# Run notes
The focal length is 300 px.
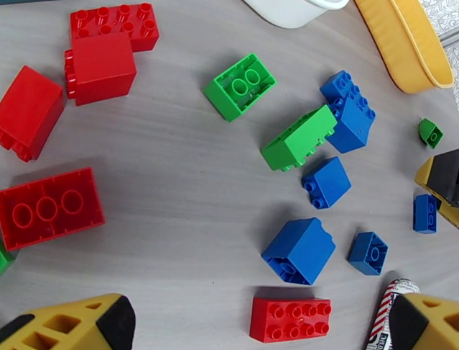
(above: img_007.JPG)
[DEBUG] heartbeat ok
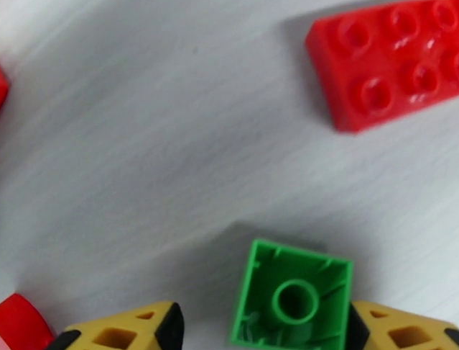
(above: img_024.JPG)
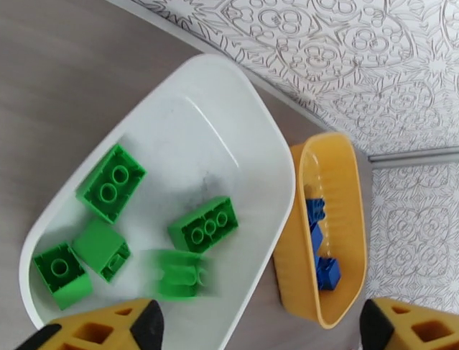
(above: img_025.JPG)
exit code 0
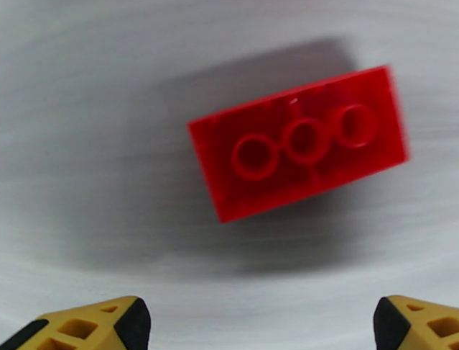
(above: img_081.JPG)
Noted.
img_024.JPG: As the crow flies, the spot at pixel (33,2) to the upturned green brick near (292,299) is 0.15 m.
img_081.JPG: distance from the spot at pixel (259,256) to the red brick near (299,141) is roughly 0.05 m
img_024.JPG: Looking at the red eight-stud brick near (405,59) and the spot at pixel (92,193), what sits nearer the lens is the red eight-stud brick near (405,59).
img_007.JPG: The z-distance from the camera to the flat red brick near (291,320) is 0.20 m.
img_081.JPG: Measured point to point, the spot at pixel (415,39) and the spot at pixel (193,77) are 0.09 m apart.
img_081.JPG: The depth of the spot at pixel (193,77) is 0.10 m.
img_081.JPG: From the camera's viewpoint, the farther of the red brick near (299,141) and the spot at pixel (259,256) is the spot at pixel (259,256).
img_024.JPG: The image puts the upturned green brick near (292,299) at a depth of 0.08 m.
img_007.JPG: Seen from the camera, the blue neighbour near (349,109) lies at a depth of 0.26 m.
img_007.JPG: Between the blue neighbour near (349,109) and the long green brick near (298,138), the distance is 0.08 m.
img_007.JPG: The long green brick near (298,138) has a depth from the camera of 0.22 m.
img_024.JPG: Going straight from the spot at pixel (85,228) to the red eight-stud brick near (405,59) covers 0.11 m.
